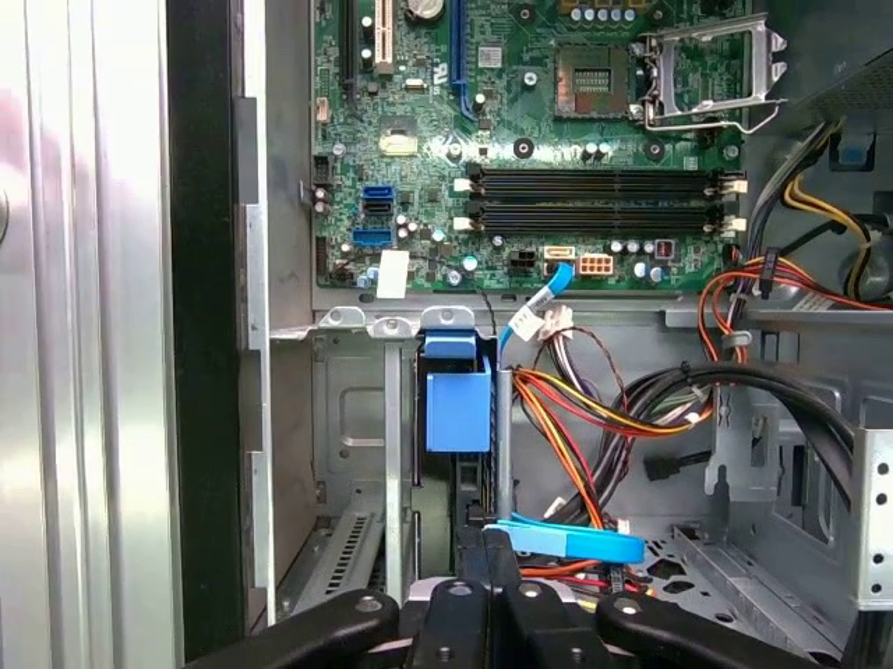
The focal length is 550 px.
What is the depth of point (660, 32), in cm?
30.4
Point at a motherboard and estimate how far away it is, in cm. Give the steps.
Location: (484, 147)
Opposite edges: (314, 145), (740, 145)
Span in pixels = 740 - 314 = 426 px
True span ≈ 24.3 cm
Depth = focal length × true span / span in pixels = 550 × 24.3 / 426 = 31.4 cm
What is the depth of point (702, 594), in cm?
27.1
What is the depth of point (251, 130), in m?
0.166
